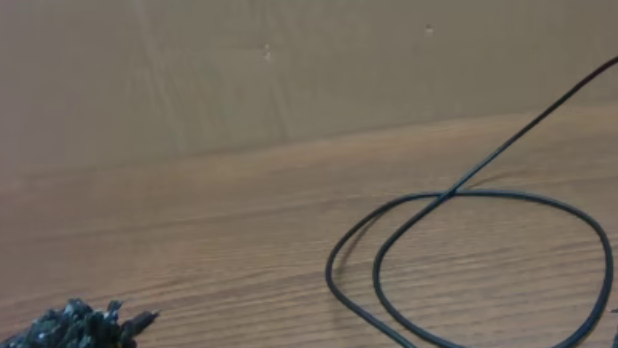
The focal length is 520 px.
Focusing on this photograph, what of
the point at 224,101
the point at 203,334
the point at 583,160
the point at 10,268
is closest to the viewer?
the point at 203,334

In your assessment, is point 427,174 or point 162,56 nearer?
point 427,174

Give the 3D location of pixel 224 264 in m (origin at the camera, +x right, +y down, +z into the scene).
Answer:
(-0.071, 0.077, 0.465)

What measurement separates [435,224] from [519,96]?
24.9 centimetres

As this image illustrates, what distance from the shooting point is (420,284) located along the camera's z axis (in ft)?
1.24

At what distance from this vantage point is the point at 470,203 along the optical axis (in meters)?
0.45

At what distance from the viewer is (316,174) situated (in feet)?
1.88

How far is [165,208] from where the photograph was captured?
23.13 inches

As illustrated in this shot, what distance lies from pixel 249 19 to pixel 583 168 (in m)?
0.40

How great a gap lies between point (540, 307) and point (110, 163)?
0.59m

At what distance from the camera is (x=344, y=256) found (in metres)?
0.43

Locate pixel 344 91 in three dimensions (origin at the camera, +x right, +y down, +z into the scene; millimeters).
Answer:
(44, -101, 629)

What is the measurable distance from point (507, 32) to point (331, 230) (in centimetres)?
30.7

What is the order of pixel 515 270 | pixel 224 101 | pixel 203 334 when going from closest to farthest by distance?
pixel 515 270 < pixel 203 334 < pixel 224 101

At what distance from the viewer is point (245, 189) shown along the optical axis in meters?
0.58

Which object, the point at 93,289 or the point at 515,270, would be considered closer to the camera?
the point at 515,270

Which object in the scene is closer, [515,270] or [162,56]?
[515,270]

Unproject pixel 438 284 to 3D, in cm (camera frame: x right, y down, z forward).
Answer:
(9.5, 8.0, 37.3)

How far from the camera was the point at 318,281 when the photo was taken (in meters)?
0.41

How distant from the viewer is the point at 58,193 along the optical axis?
0.70 m

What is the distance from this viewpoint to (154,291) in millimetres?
455

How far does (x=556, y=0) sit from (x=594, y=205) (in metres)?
0.26

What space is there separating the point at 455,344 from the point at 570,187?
0.20 m
